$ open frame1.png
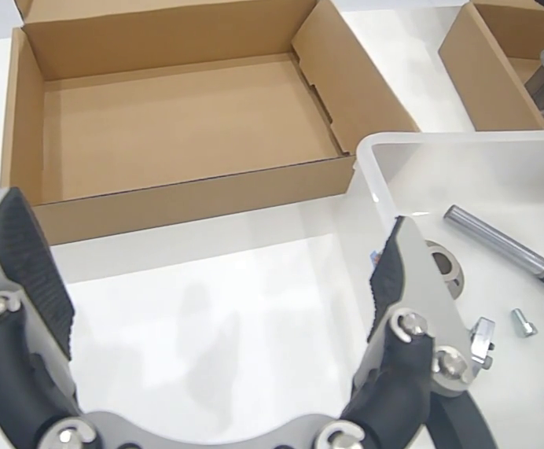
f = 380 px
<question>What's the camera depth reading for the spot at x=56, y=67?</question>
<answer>Depth: 35.3 cm.</answer>
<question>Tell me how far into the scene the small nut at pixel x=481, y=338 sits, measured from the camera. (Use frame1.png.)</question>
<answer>Somewhere near 32.0 cm.</answer>
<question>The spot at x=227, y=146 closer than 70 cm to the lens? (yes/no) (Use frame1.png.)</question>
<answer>Yes.</answer>
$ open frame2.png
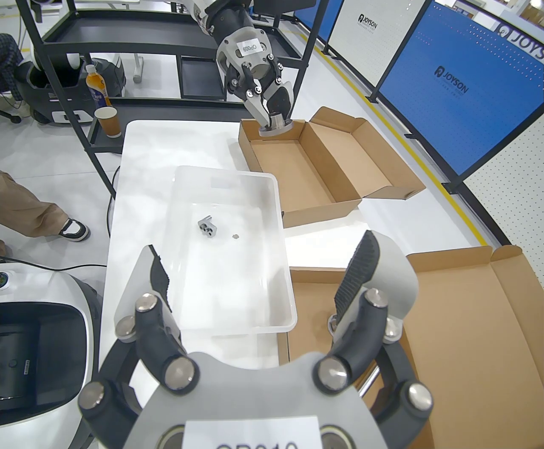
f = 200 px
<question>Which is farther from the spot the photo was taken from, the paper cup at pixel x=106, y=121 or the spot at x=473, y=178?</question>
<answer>The spot at x=473, y=178 is the more distant one.</answer>
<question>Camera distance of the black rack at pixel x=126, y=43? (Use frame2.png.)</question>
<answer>It's about 55.7 cm away.</answer>
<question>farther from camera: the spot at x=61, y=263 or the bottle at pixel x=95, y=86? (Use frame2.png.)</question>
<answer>The spot at x=61, y=263 is further.</answer>
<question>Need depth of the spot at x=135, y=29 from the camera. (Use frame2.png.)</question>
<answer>Its depth is about 61.9 cm.</answer>
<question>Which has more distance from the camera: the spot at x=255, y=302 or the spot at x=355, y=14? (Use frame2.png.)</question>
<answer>the spot at x=355, y=14</answer>
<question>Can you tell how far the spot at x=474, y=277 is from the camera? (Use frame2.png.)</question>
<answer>That's 33.4 cm.</answer>
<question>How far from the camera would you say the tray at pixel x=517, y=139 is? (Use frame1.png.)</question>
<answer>Its depth is about 34.2 cm.</answer>
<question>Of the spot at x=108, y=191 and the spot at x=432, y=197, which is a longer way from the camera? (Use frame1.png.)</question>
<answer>The farther one is the spot at x=432, y=197.</answer>
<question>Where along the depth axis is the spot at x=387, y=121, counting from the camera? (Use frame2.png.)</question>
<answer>Around 219.7 cm.</answer>
